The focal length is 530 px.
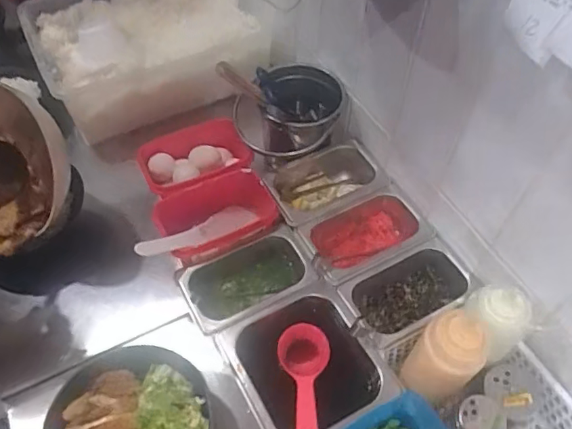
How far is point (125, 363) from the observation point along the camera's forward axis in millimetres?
649

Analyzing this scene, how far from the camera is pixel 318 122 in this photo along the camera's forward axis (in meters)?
0.765

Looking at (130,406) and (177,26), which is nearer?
(130,406)

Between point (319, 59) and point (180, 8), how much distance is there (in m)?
0.317

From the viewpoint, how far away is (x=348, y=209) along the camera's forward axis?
779mm

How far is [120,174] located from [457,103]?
57.7 centimetres

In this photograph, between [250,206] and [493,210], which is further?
[250,206]

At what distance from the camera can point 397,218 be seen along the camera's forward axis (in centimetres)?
78.1

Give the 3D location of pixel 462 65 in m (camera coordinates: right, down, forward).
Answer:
(0.184, -0.156, 0.560)

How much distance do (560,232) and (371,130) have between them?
0.322 m

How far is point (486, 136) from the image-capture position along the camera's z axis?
0.594m

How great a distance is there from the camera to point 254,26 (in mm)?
920

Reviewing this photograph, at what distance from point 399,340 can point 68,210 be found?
0.508 metres

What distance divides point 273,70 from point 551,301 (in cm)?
53.6

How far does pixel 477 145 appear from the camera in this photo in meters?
0.615

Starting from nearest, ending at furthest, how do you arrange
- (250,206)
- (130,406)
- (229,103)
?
1. (130,406)
2. (250,206)
3. (229,103)

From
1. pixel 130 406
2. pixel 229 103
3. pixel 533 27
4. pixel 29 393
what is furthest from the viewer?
pixel 229 103

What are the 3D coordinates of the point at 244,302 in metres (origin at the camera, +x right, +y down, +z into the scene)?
(-0.057, 0.119, 0.724)

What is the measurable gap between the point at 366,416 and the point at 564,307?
24.6 centimetres

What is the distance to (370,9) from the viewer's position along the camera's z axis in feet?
1.985

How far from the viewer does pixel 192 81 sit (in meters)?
0.905

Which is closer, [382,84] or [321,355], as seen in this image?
[321,355]

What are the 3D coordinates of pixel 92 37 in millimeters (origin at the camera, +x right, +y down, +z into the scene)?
(-329, -300, 896)
